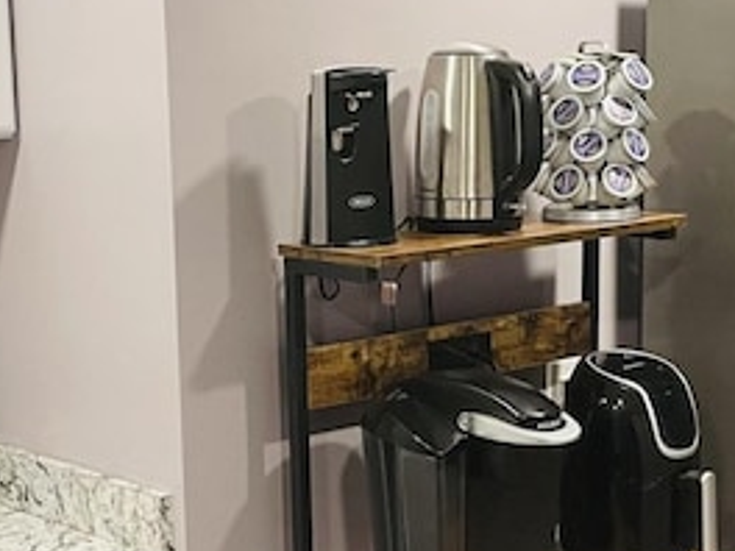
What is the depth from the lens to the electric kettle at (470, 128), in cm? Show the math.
Opposite edges: (479, 47), (479, 233)
True size parallel to the image plane ≈ 23.8 cm
Size in pixels = 233 - 47 = 186 px
Focal length ≈ 1820 px
Depth = focal length × true size / size in pixels = 1820 × 23.8 / 186 = 232.9 cm
